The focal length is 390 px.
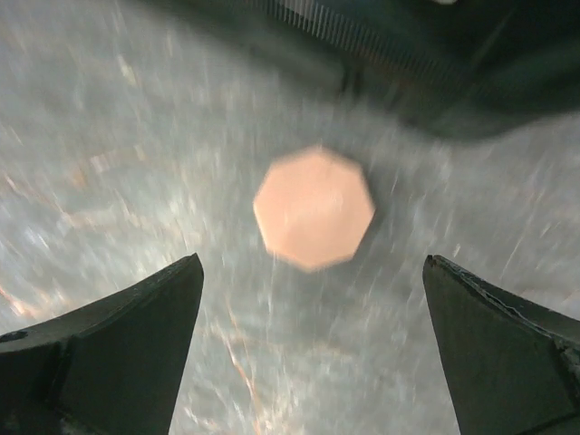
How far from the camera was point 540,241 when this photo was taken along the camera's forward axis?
234mm

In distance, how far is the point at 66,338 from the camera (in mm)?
76

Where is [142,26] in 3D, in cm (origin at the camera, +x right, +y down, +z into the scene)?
(-9.2, -12.0, 25.3)

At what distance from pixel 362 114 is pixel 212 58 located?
0.329 feet

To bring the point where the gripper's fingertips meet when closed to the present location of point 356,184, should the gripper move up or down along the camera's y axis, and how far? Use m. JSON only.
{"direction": "up", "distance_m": 0.035}

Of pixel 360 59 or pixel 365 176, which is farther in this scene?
pixel 365 176

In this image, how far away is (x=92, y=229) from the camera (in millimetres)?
257

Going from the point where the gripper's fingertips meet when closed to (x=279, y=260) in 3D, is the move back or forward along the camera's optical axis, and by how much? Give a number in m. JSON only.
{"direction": "forward", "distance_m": 0.098}

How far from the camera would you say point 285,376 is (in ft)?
0.814

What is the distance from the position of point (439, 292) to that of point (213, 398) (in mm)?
182

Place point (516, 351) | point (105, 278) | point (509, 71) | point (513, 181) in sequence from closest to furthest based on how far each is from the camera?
point (516, 351)
point (509, 71)
point (513, 181)
point (105, 278)

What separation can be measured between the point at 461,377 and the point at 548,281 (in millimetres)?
168

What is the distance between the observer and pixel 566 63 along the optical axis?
0.131 meters

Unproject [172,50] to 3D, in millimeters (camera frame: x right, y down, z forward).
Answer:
(-73, -105, 252)

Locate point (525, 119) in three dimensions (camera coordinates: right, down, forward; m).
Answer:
(0.092, -0.038, 0.146)

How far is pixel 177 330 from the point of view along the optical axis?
4.89 inches

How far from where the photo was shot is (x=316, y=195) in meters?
0.216

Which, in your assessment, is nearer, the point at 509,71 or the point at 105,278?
the point at 509,71

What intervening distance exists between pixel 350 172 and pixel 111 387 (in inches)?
6.24

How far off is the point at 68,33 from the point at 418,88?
22.6 centimetres

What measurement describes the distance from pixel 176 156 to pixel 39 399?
0.201 meters

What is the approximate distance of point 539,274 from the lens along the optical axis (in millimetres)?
234

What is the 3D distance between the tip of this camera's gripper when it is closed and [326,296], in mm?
102

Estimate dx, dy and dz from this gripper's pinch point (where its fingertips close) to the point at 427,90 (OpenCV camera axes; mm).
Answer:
(48, -69, 7)

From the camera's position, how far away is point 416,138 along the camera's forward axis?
239 mm

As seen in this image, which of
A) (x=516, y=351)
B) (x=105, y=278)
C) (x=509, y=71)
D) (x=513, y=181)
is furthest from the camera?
(x=105, y=278)
